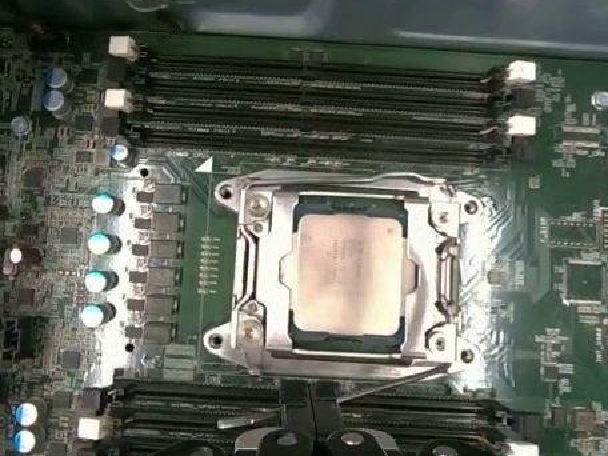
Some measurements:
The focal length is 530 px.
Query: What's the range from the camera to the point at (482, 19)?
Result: Around 189 mm.
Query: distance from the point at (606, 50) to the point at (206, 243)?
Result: Around 173 mm.
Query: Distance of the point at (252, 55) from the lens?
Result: Around 204 mm.
